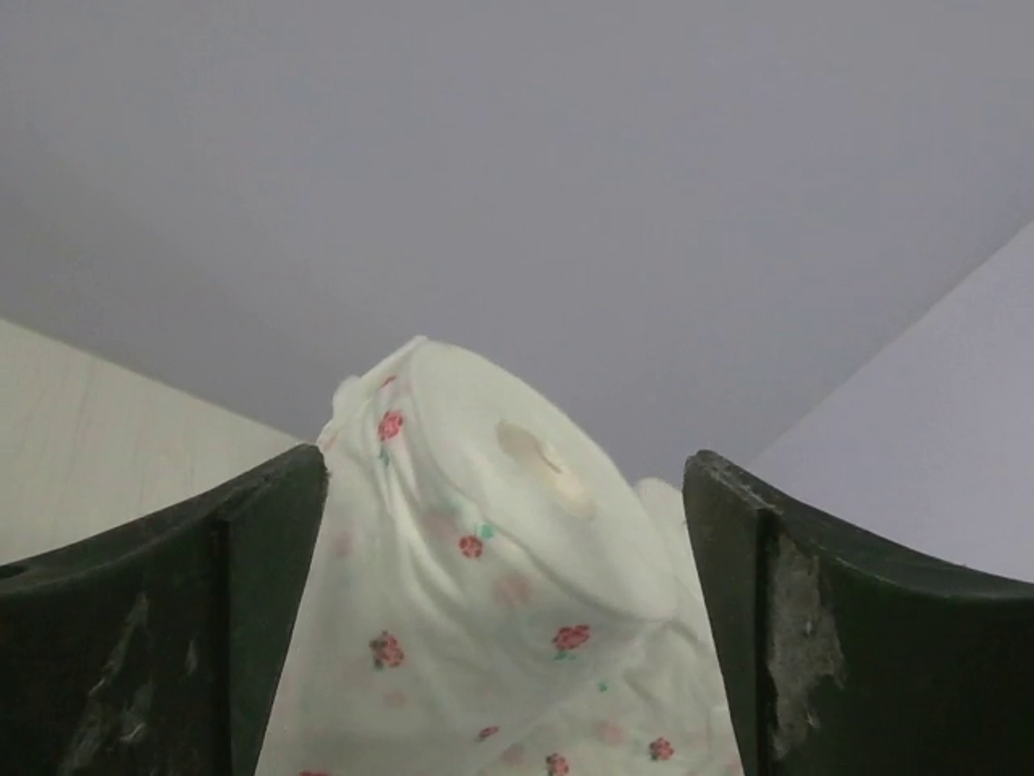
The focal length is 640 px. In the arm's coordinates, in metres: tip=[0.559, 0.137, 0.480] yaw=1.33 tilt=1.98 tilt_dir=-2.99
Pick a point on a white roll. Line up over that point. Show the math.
White roll: pixel (490, 573)
Going straight down, the gripper lands at: (413, 562)
Error right in the picture ~ 0.015 m
Error up in the picture ~ -0.002 m
Picture right, in the arm's axes = (cos(yaw), sin(yaw)) = (cos(1.33), sin(1.33)) = (0.238, 0.971)
Picture up, in the arm's axes = (-sin(yaw), cos(yaw)) = (-0.971, 0.238)
Move = error right * picture right + error up * picture up = 0.015 * (0.238, 0.971) + (-0.002) * (-0.971, 0.238) = (0.006, 0.014) m
New position = tip + move = (0.559, 0.137) + (0.006, 0.014) = (0.565, 0.151) m
Distance to move = sqrt(0.006**2 + 0.014**2) = 0.015 m
Already lined up (within 0.02 m)? 0.015 < 0.02, so yes
